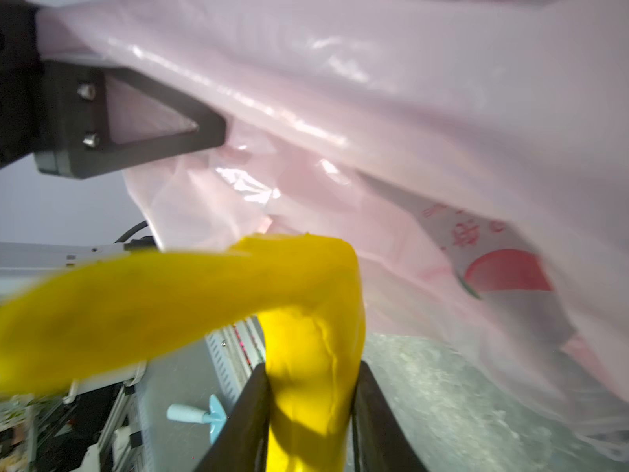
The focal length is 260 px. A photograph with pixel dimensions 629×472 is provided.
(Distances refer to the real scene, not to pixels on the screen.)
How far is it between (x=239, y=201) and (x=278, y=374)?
9.2 centimetres

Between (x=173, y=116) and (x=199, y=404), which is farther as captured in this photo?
(x=199, y=404)

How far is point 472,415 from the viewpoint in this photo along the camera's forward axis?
22.0 cm

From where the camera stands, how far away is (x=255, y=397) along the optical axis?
0.076 m

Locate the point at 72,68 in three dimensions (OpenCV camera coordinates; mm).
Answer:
(-102, -66, 106)

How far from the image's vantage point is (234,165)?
0.149 metres

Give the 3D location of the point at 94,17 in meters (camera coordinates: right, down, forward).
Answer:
(-0.088, -0.082, 0.100)

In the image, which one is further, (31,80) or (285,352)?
(31,80)

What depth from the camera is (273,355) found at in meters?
0.086

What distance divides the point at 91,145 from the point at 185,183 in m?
0.044

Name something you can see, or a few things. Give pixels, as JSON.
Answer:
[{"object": "yellow banana", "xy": [307, 327]}]

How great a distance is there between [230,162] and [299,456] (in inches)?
5.15

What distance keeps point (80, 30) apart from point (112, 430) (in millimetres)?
994

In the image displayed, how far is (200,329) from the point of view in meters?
0.064

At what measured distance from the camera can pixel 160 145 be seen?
0.451ft

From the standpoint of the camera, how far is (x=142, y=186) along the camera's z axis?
142 millimetres

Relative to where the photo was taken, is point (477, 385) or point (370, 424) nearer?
point (370, 424)

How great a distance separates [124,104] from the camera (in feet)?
0.414
